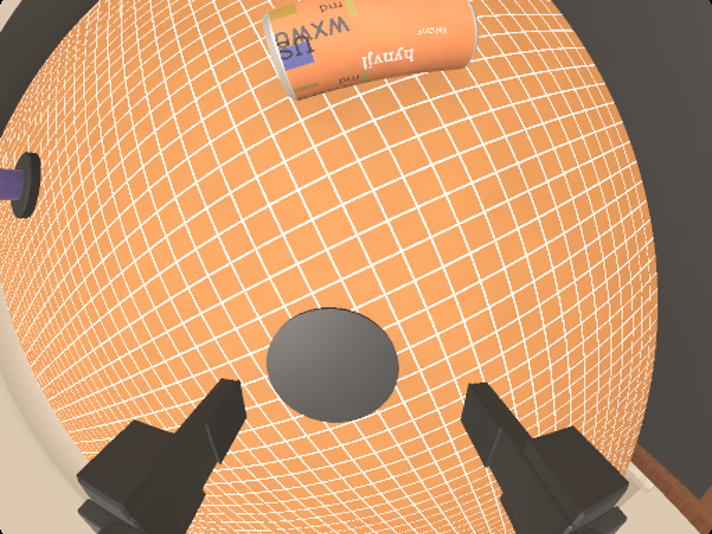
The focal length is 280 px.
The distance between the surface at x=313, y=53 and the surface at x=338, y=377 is 21 cm.
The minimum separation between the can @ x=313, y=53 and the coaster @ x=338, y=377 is 14 cm.
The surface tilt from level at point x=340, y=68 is 70°.
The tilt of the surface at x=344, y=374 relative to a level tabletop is 0°.
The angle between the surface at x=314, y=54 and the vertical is 42°.
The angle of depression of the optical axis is 82°.
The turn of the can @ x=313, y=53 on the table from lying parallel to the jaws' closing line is 17°.
